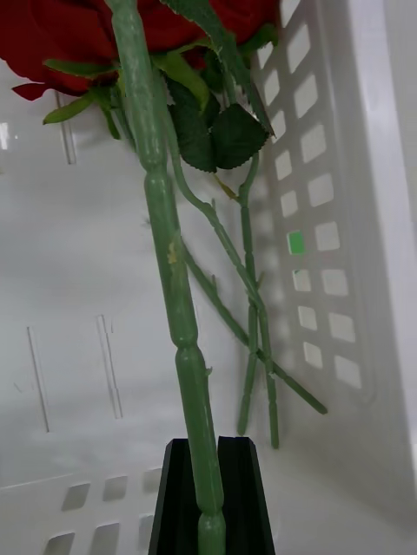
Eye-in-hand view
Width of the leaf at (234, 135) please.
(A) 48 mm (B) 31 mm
B
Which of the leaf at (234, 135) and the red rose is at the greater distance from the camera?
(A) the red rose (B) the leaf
B
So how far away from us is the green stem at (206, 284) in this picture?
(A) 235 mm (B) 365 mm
A
